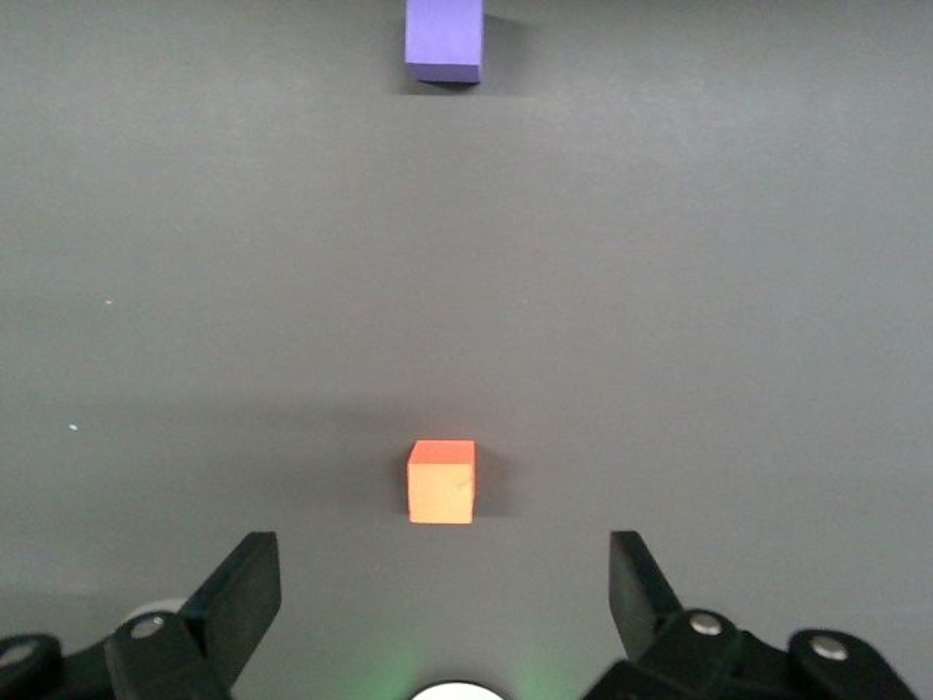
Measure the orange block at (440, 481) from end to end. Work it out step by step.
True size ≈ 8.1 cm
Opposite edges: (440, 441), (440, 522)
Size in pixels = 522 - 441 = 81 px
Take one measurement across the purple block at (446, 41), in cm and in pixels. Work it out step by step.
True size ≈ 6.2 cm
Opposite edges: (406, 41), (481, 41)
Size in pixels = 481 - 406 = 75 px
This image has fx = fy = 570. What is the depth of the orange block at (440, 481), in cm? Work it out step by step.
Depth = focal length × true size / size in pixels = 570 × 8.1 / 81 = 57.0 cm
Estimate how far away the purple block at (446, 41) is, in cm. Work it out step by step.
Depth = focal length × true size / size in pixels = 570 × 6.2 / 75 = 47.1 cm
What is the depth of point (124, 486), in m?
0.62
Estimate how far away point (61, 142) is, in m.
0.54
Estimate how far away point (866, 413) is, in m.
0.56
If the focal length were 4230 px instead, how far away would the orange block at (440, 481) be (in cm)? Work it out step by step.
Depth = focal length × true size / size in pixels = 4230 × 8.1 / 81 = 423.0 cm
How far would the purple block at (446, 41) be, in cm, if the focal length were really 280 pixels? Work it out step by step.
Depth = focal length × true size / size in pixels = 280 × 6.2 / 75 = 23.1 cm
